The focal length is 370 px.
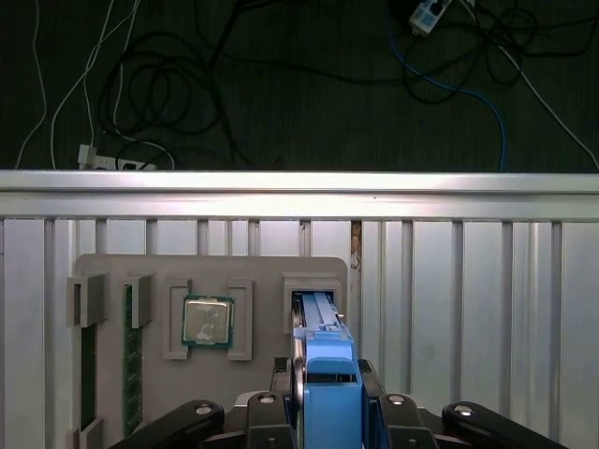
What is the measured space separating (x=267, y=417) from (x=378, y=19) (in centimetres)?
126.6

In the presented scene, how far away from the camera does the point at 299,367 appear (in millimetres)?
140

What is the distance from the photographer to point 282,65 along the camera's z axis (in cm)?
112.3

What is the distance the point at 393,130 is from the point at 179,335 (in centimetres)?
101.4

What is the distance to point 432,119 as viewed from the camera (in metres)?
1.135

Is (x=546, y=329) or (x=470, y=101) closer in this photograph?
(x=546, y=329)

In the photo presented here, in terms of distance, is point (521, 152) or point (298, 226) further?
point (521, 152)

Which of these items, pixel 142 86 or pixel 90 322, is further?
pixel 142 86

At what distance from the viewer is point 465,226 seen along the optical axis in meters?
0.292

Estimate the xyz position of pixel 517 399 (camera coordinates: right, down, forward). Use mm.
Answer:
(174, 137, 294)

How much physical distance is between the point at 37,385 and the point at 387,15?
1.239 meters

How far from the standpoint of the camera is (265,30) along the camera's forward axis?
1.121 m

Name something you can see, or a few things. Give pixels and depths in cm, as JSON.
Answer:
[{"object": "grey fixture tray", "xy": [257, 273], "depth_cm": 27.9}, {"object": "processor chip", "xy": [207, 321], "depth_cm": 26.8}, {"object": "disk", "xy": [317, 313], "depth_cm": 19.1}]

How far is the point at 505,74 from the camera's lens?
113.5 cm

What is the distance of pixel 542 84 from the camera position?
1.137 m

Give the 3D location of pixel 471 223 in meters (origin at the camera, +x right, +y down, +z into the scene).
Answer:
(0.136, -0.005, 0.292)

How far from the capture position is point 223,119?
3.682 feet

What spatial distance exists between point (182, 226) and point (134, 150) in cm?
96.0
